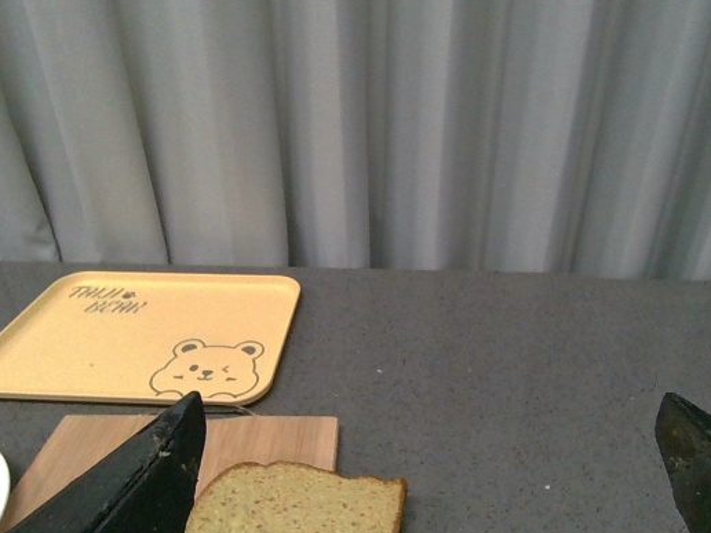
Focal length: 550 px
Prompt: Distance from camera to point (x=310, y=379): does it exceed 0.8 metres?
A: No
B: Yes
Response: A: No

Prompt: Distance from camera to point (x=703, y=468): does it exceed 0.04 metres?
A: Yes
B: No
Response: A: Yes

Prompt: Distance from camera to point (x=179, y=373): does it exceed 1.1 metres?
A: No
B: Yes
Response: A: No

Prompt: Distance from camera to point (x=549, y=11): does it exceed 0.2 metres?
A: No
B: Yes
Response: B: Yes

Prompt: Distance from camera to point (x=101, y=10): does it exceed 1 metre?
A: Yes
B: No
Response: B: No

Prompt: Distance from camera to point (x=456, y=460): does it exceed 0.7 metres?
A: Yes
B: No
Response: B: No

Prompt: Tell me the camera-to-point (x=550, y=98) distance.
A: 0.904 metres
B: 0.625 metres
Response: B: 0.625 metres

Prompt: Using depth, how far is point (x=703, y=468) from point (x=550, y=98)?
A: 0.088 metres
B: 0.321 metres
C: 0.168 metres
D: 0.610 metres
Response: D: 0.610 metres

